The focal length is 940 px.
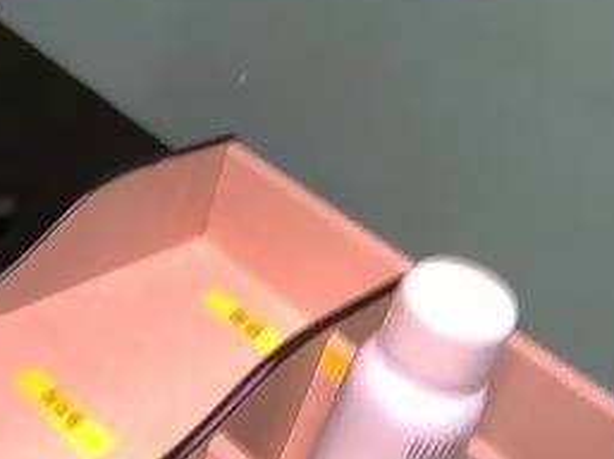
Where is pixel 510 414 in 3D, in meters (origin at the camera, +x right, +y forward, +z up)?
(0.078, 0.384, -0.073)

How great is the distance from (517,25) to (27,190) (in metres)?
0.317

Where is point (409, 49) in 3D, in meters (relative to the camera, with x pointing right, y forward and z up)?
(0.057, 0.564, 0.103)

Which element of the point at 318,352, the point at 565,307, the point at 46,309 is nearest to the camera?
the point at 318,352

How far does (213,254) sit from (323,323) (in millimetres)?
115

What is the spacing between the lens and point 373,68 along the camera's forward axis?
0.583 meters

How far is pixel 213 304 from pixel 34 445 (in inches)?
4.81

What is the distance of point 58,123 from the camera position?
0.693 meters

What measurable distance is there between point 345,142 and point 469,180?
89 millimetres

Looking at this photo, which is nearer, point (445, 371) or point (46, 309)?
point (445, 371)

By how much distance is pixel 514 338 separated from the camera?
14.91 inches

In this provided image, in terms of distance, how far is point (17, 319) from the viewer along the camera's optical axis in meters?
0.378

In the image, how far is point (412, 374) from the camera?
0.289 metres

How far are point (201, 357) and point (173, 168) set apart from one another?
0.281 feet

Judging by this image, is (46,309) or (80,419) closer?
(80,419)

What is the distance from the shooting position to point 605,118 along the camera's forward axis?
50.4cm

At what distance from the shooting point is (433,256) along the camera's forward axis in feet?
1.944

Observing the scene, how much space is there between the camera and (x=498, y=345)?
0.284 metres

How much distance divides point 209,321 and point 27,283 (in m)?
0.083

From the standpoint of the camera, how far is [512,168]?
54.3 cm

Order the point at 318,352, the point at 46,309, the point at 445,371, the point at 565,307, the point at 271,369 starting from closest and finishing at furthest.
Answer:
the point at 445,371
the point at 271,369
the point at 318,352
the point at 46,309
the point at 565,307

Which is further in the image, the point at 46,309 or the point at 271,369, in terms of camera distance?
the point at 46,309

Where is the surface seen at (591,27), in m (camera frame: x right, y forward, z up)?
(0.137, 0.497, 0.099)
